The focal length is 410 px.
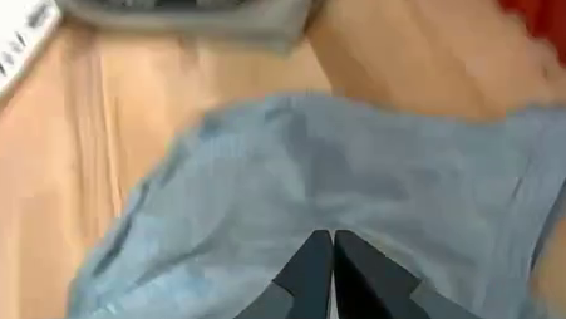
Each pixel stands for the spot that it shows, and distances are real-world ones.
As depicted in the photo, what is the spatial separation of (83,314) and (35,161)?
15.4 cm

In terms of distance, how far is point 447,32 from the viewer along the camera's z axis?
0.996 ft

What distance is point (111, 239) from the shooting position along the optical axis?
305 millimetres

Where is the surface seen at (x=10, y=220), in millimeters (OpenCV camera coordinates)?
(-223, 50, 341)

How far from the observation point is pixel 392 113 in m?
0.288

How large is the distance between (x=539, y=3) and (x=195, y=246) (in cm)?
28.3

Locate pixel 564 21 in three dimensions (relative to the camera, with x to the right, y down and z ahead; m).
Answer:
(0.176, -0.086, 0.249)

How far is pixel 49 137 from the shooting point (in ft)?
1.222

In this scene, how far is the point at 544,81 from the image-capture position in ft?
0.869

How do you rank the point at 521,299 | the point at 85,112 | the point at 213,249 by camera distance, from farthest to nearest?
1. the point at 85,112
2. the point at 213,249
3. the point at 521,299

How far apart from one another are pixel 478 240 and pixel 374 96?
0.124 meters

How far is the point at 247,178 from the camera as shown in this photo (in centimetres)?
29.7

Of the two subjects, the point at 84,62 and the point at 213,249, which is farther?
the point at 84,62

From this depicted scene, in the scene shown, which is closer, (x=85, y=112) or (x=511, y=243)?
(x=511, y=243)

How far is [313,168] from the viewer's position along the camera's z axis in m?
0.286

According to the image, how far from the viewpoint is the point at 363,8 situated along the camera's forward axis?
33.6cm

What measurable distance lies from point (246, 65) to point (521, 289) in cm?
25.7

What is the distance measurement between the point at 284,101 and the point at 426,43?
115 millimetres

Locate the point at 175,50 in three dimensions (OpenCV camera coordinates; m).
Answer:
(-0.096, -0.097, 0.377)

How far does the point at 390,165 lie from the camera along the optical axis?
10.64 inches

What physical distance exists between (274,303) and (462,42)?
28.8 cm

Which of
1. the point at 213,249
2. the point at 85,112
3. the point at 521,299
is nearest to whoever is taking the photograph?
the point at 521,299

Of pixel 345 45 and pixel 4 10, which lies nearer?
pixel 345 45
